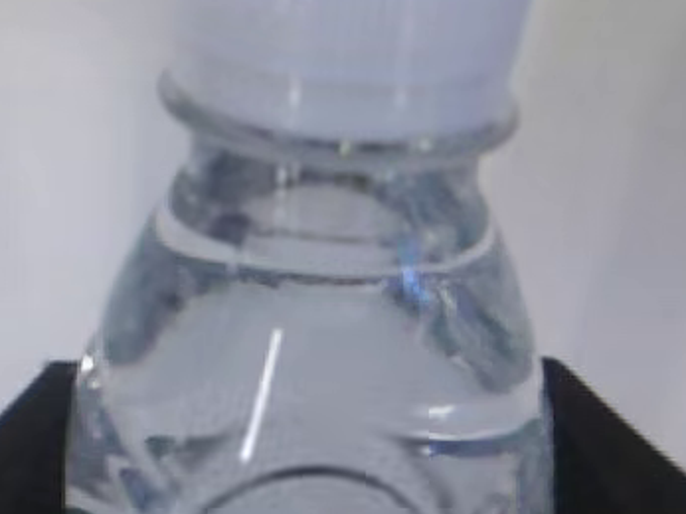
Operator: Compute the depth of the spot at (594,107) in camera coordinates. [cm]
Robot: ~26.5 cm
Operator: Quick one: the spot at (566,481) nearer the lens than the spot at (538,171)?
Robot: Yes
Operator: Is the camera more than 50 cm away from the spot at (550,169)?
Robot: No
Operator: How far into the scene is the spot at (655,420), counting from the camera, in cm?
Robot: ~28.8 cm
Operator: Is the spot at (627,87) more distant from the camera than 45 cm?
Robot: No
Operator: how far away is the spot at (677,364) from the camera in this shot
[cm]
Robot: ~28.4 cm
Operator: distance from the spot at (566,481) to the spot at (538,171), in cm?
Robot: ~18.2 cm
